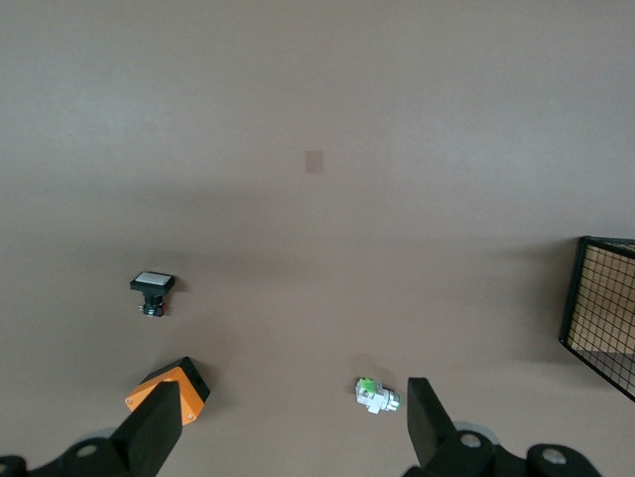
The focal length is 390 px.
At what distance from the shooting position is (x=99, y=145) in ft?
1.701

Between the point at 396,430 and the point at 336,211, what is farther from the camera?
the point at 396,430

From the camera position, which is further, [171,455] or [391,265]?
[171,455]

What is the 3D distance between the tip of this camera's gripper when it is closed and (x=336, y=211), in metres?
0.376

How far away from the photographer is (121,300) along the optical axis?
565 millimetres

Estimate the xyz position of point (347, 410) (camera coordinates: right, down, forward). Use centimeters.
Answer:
(4.1, 25.8, 58.8)

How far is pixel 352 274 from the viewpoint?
1.779 ft

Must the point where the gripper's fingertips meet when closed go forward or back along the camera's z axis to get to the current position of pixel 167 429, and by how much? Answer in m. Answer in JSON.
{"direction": "back", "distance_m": 0.028}

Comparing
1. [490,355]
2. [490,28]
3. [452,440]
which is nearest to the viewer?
[452,440]

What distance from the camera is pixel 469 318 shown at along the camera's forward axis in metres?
0.549

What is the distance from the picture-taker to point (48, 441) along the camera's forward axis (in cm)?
62.2

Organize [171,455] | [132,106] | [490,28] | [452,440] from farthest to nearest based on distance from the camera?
[171,455]
[132,106]
[490,28]
[452,440]

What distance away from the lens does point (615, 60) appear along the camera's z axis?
0.471 m

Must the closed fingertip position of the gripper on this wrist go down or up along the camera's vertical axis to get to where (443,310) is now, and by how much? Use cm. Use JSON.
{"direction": "down", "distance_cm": 3.4}

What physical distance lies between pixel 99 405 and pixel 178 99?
48.6cm

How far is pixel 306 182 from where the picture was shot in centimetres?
51.8

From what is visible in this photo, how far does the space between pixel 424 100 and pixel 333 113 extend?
0.382 feet

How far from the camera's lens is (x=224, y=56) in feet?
1.600

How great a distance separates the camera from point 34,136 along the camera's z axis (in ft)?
1.704

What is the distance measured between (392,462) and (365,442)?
56mm

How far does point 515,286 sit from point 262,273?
0.357m

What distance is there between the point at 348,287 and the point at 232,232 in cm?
18.1

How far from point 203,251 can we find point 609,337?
0.547m

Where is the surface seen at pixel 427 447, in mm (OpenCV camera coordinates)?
(34, 66, 123)

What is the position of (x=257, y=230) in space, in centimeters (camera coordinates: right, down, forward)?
(-8.8, -1.8, 53.4)

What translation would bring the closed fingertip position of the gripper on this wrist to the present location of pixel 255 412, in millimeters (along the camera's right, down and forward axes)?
(-91, 202, 431)

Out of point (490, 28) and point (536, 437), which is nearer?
point (490, 28)
